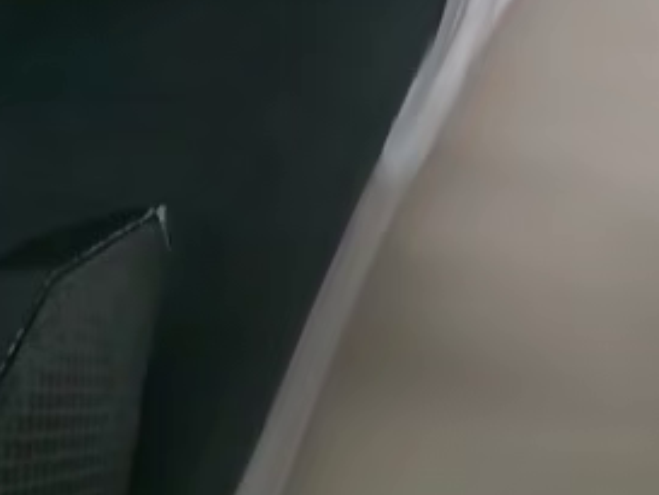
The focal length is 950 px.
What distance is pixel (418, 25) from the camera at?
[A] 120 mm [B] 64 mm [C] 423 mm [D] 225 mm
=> A
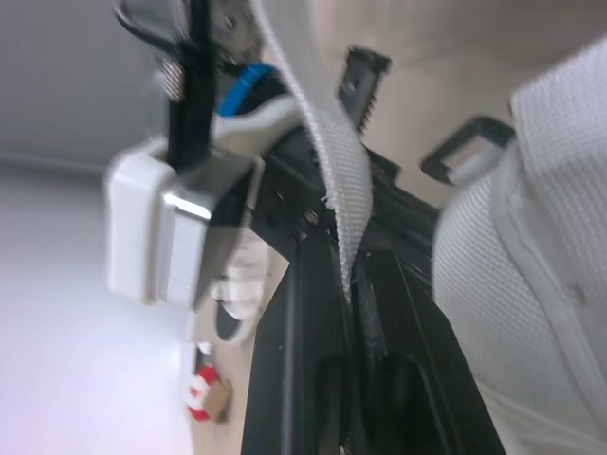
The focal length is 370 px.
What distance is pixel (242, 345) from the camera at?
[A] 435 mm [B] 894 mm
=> A
